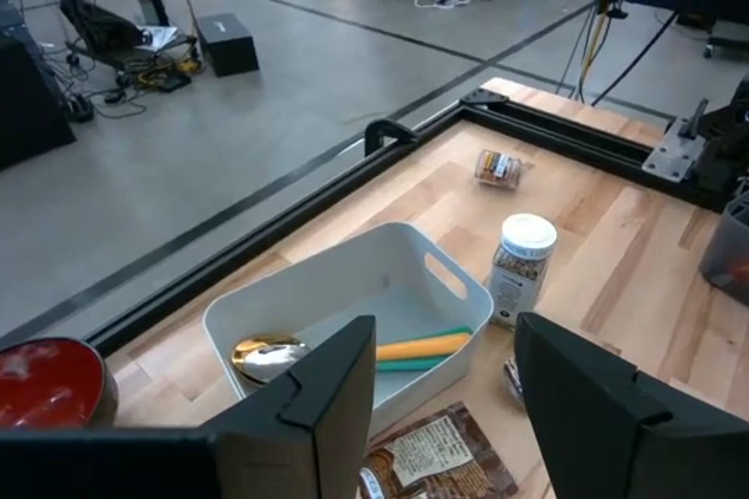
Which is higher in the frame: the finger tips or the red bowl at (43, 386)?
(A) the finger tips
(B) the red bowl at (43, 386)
A
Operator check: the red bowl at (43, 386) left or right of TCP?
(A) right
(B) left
B
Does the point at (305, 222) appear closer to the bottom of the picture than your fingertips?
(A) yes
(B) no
B
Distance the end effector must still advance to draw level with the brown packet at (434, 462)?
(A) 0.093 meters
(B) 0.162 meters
B
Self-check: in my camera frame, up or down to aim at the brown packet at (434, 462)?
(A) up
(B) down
B
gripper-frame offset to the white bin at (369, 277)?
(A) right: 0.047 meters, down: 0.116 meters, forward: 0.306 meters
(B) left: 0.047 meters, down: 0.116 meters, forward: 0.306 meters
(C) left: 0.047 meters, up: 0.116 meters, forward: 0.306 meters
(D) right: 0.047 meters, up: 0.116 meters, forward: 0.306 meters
B
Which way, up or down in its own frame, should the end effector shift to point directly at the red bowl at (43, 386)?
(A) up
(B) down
B
